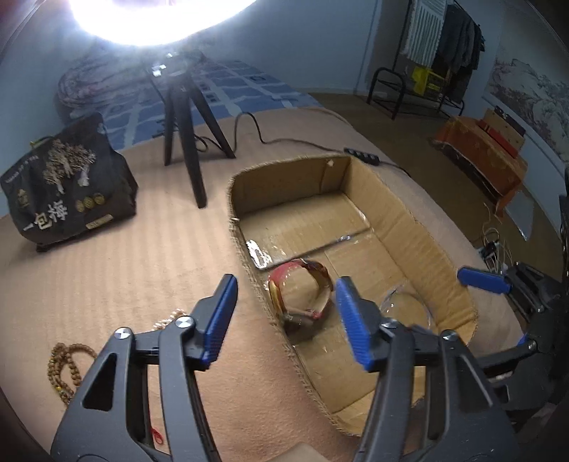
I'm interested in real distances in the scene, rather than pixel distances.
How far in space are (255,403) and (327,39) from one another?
2014mm

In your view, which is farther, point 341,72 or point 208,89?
point 341,72

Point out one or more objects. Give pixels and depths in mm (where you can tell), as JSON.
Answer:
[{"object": "red-strapped watch", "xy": [281, 302]}, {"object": "open cardboard box", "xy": [409, 220], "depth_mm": 217}, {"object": "pearl strand", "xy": [167, 320]}, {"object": "black printed bag", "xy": [68, 199]}]

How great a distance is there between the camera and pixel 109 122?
1.583 feet

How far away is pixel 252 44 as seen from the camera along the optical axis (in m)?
1.134

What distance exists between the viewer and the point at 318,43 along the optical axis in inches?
50.29

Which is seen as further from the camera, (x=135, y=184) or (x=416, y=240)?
(x=135, y=184)

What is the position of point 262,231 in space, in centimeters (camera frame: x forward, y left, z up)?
(25.0, 2.6, -0.9)

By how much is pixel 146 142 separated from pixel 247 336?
426mm

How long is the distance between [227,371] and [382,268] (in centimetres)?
20.0

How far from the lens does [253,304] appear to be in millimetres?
203

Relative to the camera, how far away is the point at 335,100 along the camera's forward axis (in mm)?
1572

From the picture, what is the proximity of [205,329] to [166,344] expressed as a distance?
0.68 inches

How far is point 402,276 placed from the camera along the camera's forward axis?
23.1 cm

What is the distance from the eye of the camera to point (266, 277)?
214 mm

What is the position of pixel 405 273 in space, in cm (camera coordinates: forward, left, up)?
(23.0, -14.4, -6.0)

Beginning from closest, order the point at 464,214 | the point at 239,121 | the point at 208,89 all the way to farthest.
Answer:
the point at 239,121
the point at 208,89
the point at 464,214

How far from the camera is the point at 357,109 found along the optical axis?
1489 mm
